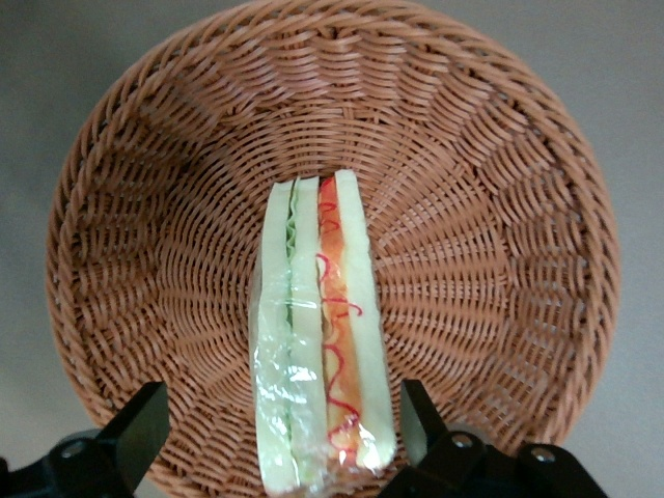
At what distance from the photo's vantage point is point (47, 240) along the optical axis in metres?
0.205

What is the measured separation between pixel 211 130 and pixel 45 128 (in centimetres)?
11.8

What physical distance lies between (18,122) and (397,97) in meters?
0.239

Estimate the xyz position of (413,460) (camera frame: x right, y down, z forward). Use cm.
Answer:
(2.5, 6.6, 12.8)

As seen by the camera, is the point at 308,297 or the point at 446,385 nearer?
the point at 308,297

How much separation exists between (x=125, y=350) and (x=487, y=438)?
0.217 metres

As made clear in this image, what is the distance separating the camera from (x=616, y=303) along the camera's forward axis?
195 mm

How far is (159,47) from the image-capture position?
0.601ft

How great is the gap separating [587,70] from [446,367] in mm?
189

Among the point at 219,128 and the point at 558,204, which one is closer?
the point at 558,204

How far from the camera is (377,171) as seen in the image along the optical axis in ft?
0.760

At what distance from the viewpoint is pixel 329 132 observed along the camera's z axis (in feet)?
0.745

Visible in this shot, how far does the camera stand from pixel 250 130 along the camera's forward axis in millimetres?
230

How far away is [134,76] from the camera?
0.185 m

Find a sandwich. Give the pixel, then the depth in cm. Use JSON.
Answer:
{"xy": [278, 435], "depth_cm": 14.2}

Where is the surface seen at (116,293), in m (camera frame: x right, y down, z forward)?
(-0.127, 0.023, 0.233)

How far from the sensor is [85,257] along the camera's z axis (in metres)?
0.215

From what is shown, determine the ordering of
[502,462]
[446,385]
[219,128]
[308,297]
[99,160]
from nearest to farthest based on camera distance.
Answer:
1. [502,462]
2. [308,297]
3. [99,160]
4. [219,128]
5. [446,385]
